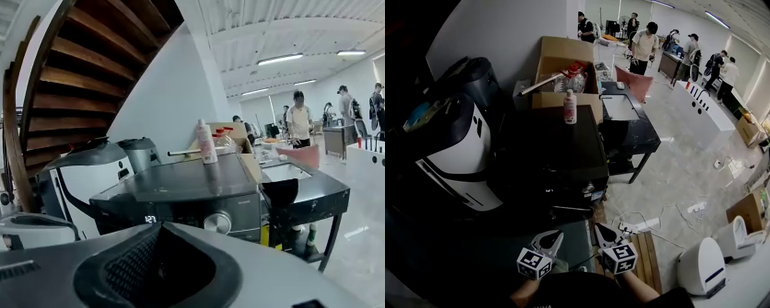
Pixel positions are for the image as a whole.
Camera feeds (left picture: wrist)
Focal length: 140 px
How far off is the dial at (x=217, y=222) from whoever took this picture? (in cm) roughly 30.6 cm
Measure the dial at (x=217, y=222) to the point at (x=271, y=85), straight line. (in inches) roughly 231.8 in
